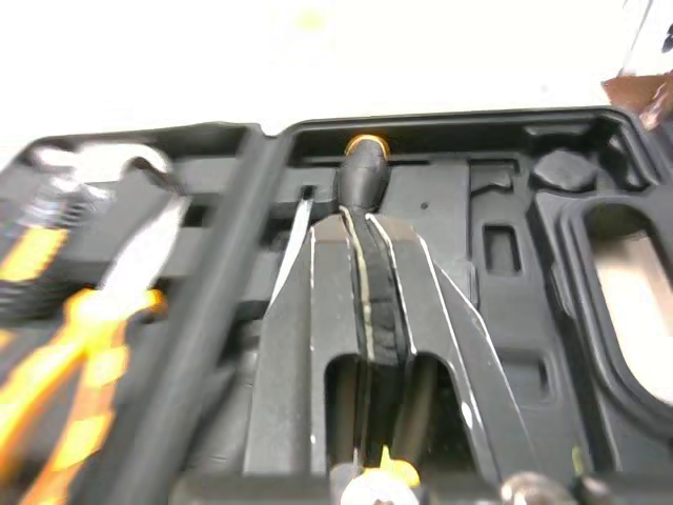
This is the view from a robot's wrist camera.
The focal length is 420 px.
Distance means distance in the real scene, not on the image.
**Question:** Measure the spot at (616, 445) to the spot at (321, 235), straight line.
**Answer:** 116 mm

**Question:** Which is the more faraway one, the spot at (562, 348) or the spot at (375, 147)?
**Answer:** The spot at (375, 147)

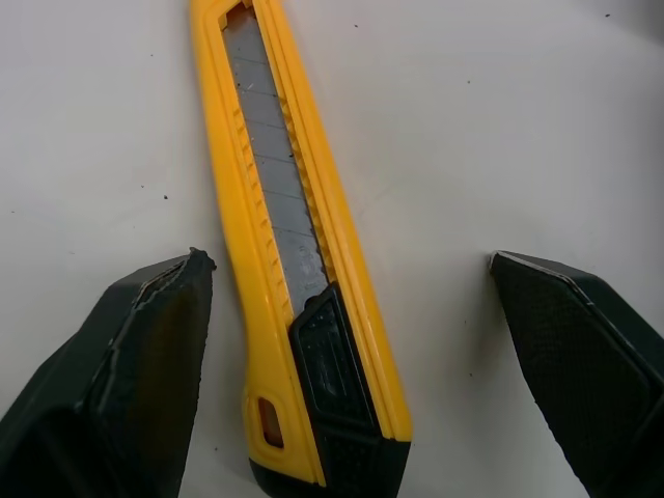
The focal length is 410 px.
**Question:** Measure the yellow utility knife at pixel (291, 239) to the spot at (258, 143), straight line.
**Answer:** 26 mm

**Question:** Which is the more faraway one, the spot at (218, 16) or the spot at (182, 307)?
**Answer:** The spot at (218, 16)

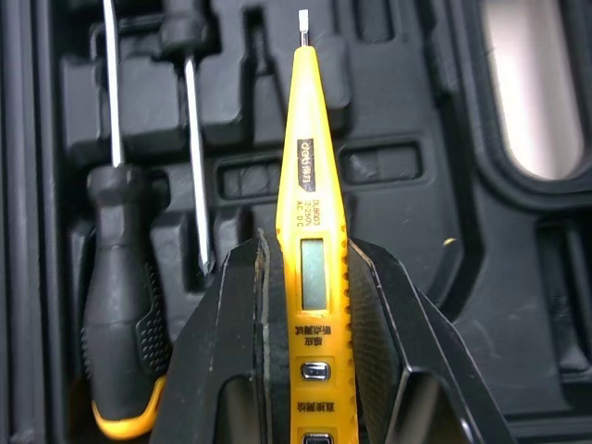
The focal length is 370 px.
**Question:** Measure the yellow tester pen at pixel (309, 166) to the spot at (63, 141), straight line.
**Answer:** 81 mm

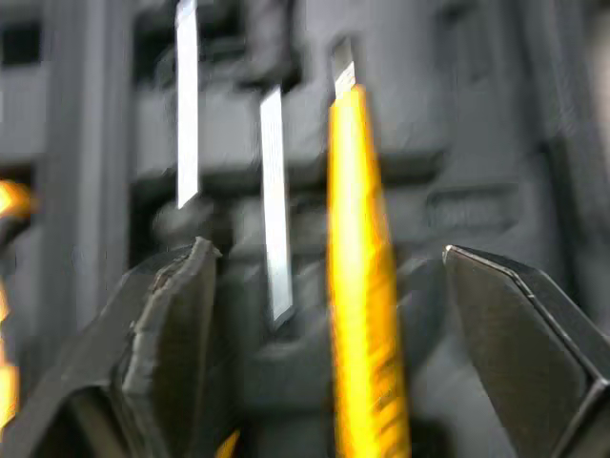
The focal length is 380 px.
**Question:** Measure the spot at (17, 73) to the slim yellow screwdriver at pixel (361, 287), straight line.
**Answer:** 142 mm

